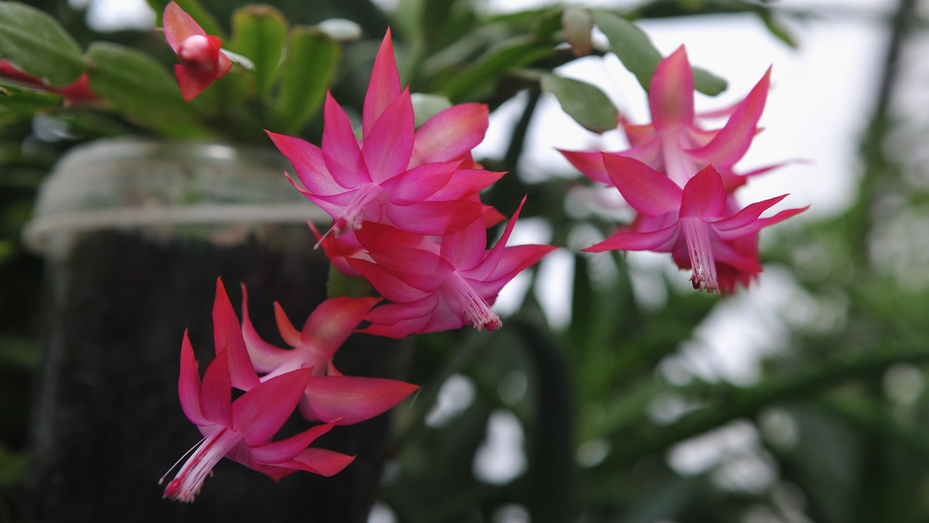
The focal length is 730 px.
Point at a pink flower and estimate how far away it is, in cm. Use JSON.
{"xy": [273, 394], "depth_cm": 17.1}
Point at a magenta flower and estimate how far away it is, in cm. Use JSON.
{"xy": [394, 161], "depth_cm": 17.3}
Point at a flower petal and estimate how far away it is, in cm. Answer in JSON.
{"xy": [351, 398], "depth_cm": 18.3}
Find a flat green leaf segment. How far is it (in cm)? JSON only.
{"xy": [645, 53], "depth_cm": 23.7}
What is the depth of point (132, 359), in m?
0.292
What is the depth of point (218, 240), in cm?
29.4
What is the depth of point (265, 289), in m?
0.288
